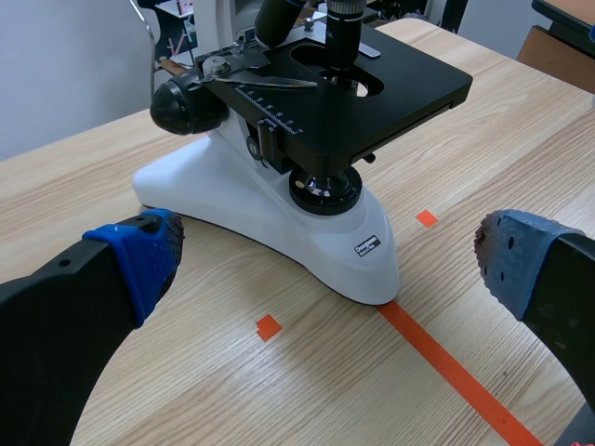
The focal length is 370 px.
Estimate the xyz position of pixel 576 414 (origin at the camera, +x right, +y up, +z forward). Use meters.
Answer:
(0.217, -0.146, 0.284)

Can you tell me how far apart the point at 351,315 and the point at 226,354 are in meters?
0.116

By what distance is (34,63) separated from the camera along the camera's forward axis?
107.4cm

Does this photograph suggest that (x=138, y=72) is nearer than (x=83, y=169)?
No

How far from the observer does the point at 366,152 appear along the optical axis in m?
0.223

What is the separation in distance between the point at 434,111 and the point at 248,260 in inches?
8.67

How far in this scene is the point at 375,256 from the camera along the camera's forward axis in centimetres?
31.1

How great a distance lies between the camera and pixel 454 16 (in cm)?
158.6

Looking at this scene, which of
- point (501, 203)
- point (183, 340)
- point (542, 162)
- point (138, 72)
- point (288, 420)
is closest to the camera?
point (288, 420)

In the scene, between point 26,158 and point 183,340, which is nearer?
point 183,340

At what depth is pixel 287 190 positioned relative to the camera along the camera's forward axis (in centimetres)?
33.0

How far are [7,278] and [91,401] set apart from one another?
164 mm

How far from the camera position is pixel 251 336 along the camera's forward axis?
0.320 metres

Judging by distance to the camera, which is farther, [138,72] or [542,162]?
[138,72]

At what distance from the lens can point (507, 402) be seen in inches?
11.39

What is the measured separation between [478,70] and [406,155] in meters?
0.292

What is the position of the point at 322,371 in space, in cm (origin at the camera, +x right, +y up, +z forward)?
(1.8, -11.8, 30.2)

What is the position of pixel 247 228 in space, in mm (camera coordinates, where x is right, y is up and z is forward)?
(-52, 2, 358)

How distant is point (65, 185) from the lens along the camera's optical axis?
0.434 m

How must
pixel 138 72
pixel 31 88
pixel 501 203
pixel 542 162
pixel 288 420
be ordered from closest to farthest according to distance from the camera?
pixel 288 420 → pixel 501 203 → pixel 542 162 → pixel 31 88 → pixel 138 72

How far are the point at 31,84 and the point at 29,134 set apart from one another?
6.15 inches

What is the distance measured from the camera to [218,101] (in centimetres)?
31.3

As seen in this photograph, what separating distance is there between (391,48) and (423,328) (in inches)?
9.31
